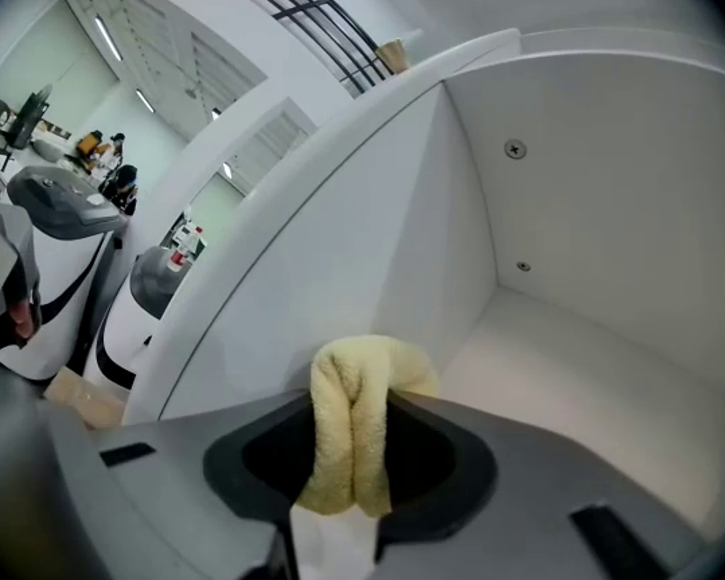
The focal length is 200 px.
### From the camera's point of view, which is nearer: the point at (439, 121) or the point at (519, 399)? Tell me briefly.
The point at (439, 121) is closer.

### Compute the depth of the folded yellow cloth at pixel (357, 384) in camera coordinates. Tell me briefly.
The camera is 3.2 inches from the folded yellow cloth at pixel (357, 384).

### depth from camera for the point at (349, 364)
Tell me briefly.
Approximately 3.3 inches.

### What depth does the camera see the point at (273, 366) at? Tell me briefly.
3.5 inches.

### What is the distance between the camera and the point at (281, 246)? Tell me briefly.
2.9 inches from the camera.

### Is the point at (497, 267) or the point at (199, 370) the nearer one? Tell me briefly.
The point at (199, 370) is closest.

